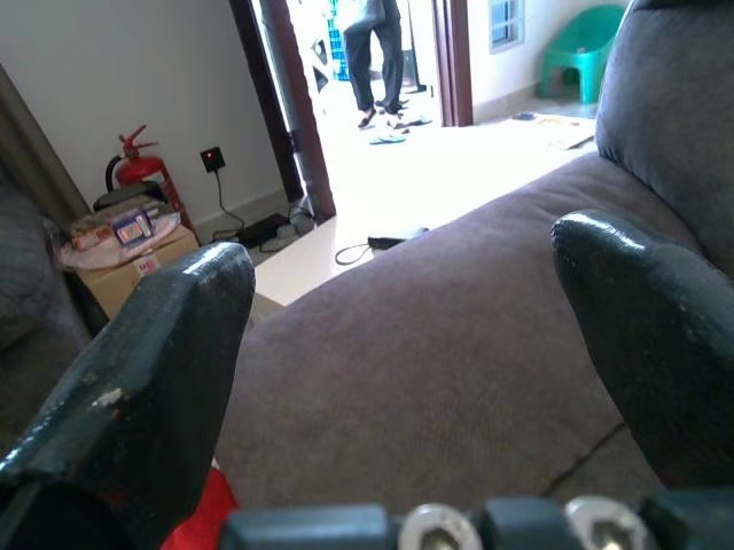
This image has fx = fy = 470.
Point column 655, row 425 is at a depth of 7.2 centimeters.
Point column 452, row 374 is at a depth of 38.9 centimeters.
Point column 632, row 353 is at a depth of 7.6 centimeters.
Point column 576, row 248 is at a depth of 9.3 centimeters.
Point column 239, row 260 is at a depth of 9.2 centimeters.
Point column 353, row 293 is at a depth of 45.7 centimeters.
